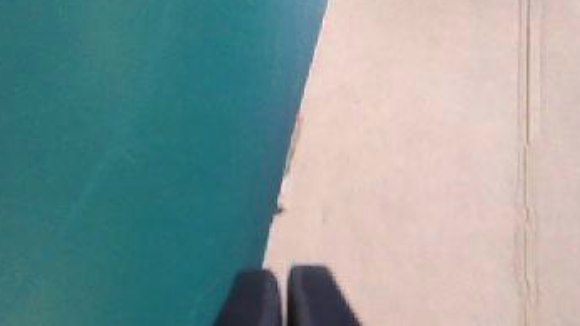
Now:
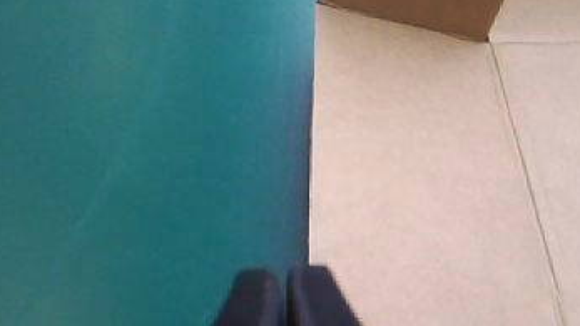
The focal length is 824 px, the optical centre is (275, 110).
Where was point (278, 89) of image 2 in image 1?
[276, 75]
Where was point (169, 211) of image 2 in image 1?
[165, 198]
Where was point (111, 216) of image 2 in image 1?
[106, 203]
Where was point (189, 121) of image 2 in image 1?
[186, 107]
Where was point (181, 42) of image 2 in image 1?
[178, 28]
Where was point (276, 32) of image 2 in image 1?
[274, 18]
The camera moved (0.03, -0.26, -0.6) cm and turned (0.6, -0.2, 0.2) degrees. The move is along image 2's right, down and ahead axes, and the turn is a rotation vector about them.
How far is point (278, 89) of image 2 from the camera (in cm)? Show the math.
In image 1: (276, 75)
Lens distortion: small
With the camera's turn undone = (276, 75) rotated by (-0.6, 0.2, -0.2) degrees = (279, 84)
Parallax in y = 84 - 89 = -5 px, too small to triangulate
Depth ≈ 42.7 cm
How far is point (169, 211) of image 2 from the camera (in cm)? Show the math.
In image 1: (165, 198)
Lens distortion: small
With the camera's turn undone = (165, 198) rotated by (-0.6, 0.2, -0.2) degrees = (168, 207)
Parallax in y = 207 - 211 = -4 px, too small to triangulate
Depth ≈ 36.5 cm
